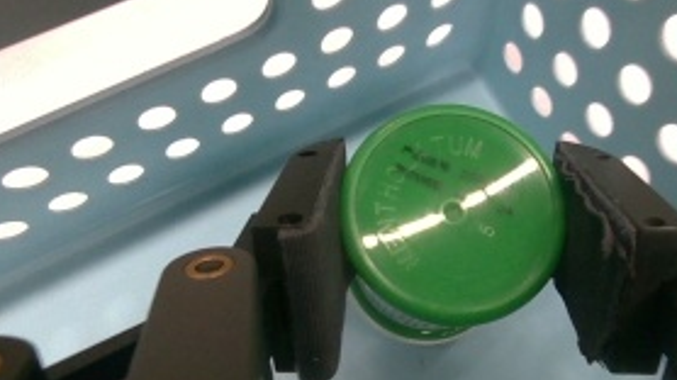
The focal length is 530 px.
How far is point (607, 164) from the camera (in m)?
0.095
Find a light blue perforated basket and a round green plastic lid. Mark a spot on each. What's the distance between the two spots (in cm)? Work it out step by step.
Light blue perforated basket: pixel (634, 45), depth ≈ 10.6 cm
Round green plastic lid: pixel (451, 188), depth ≈ 9.0 cm
Offset across the image ≈ 4.9 cm
Depth offset = 10.6 - 9.0 = 1.6 cm
Total distance = √(offset across the image² + depth offset²) = √(4.9² + 1.6²) = 5.2 cm
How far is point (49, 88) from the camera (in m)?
0.157
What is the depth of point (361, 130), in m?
0.160
